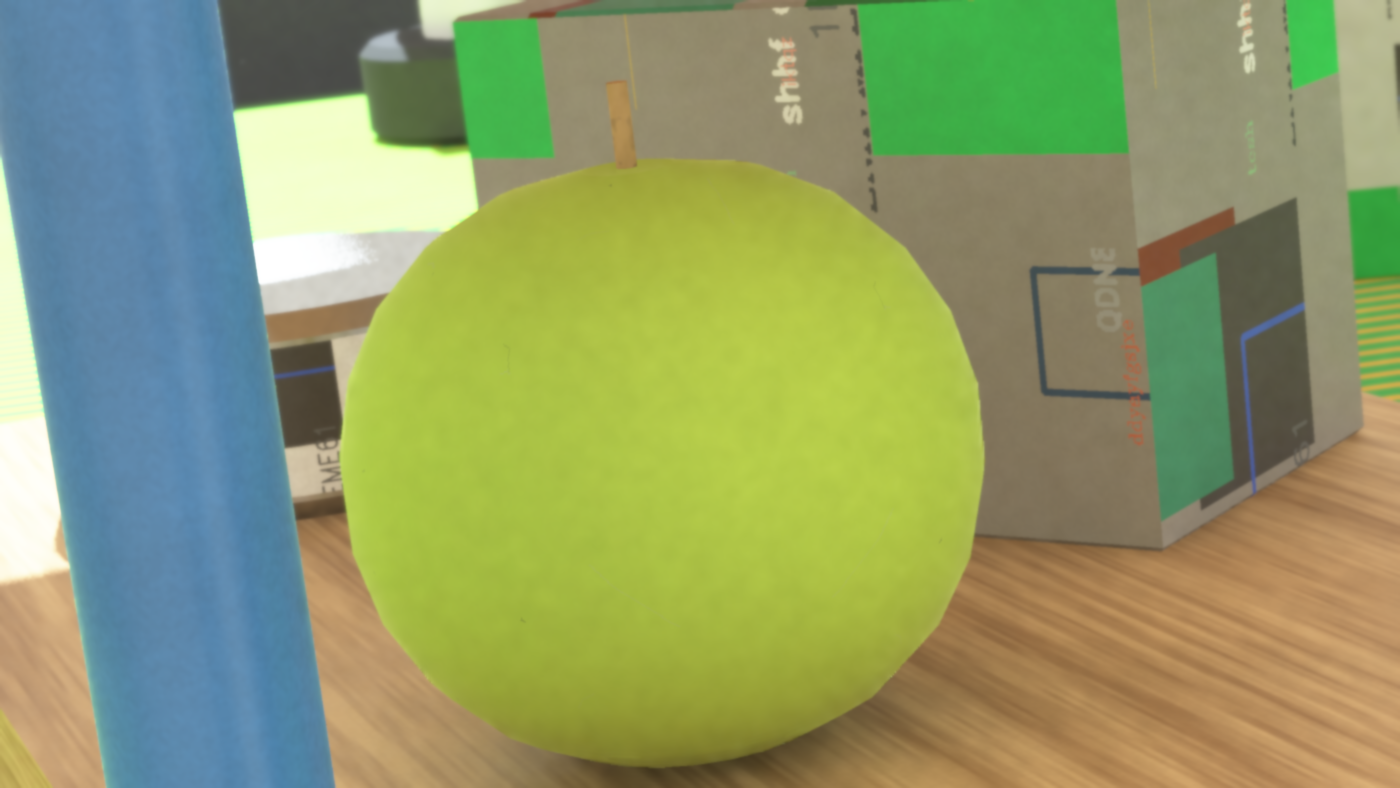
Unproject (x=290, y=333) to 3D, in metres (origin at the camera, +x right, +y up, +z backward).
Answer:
(-0.067, 0.010, -0.501)

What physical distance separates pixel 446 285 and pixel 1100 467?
0.123 meters

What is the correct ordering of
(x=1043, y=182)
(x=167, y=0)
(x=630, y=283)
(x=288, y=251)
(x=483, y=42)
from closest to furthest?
(x=167, y=0)
(x=630, y=283)
(x=1043, y=182)
(x=483, y=42)
(x=288, y=251)

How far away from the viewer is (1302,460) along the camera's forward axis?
1.542 ft

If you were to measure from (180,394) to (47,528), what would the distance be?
27.1 centimetres

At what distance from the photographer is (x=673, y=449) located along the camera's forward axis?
1.100 ft

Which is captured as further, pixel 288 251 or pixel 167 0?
pixel 288 251

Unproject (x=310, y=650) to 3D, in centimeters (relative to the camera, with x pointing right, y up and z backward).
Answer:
(-3.5, -2.3, -27.8)

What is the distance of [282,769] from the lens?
27.4cm

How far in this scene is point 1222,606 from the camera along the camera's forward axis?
0.408 metres

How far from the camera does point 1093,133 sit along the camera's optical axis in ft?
1.394

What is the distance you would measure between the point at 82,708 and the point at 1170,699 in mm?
150

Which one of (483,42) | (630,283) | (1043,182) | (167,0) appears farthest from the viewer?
(483,42)

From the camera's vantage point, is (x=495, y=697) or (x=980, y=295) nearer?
(x=495, y=697)

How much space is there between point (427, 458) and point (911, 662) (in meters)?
0.085

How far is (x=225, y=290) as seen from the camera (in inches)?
10.45

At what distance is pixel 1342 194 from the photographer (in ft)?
1.567

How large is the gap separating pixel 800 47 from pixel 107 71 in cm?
20.5

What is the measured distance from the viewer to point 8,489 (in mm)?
558

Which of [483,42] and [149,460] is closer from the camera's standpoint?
[149,460]

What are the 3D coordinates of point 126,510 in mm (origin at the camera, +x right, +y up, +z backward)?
(-49, -10, -266)

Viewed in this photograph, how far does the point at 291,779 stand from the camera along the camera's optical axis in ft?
0.901
